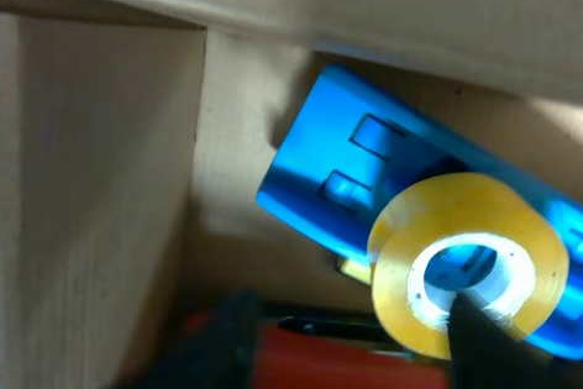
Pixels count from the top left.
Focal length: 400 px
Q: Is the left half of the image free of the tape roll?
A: yes
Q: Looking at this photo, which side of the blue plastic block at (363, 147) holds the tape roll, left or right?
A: right
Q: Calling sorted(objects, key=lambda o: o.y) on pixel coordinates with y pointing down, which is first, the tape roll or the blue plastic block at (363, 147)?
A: the blue plastic block
